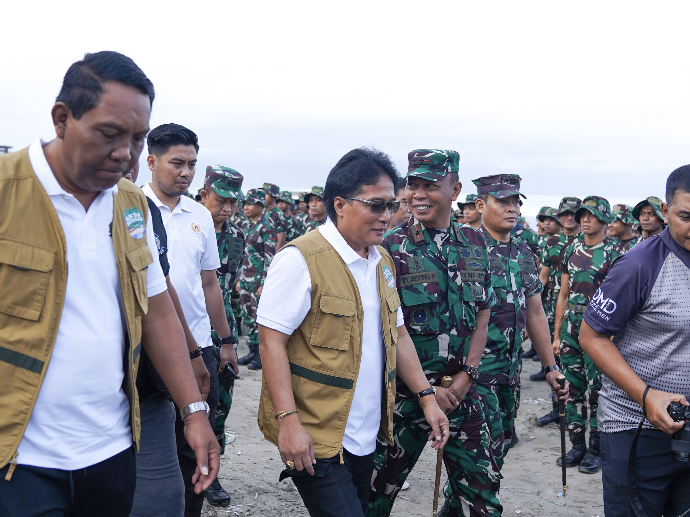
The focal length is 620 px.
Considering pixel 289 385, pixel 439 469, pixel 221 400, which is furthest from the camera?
pixel 221 400

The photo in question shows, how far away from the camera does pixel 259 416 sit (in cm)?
295

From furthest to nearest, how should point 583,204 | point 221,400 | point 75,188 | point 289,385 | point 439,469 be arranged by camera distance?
1. point 583,204
2. point 221,400
3. point 439,469
4. point 289,385
5. point 75,188

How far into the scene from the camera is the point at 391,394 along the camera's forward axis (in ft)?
10.0

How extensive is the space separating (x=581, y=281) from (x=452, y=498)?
368 cm

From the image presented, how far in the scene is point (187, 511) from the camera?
12.5 feet

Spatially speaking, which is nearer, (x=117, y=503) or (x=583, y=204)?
(x=117, y=503)

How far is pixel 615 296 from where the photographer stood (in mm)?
3131

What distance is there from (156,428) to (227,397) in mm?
2068

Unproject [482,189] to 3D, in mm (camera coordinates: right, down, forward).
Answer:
(1192, -601, 5392)

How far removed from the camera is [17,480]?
1.82m

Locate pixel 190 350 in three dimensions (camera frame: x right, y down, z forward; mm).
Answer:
(-781, 466, 3159)

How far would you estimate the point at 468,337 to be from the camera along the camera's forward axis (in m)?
3.86

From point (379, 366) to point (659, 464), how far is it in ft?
5.07

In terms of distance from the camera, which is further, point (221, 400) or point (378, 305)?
point (221, 400)

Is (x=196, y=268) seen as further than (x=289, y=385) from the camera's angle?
Yes

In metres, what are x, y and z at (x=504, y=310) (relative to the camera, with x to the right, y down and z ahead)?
(1.25, 0.41, 4.86)

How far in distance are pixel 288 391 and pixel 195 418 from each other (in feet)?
1.53

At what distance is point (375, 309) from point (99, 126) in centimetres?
155

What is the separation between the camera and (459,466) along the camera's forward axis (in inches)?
141

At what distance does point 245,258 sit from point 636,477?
9.27m

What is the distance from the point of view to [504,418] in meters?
4.92

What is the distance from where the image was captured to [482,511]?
11.4ft
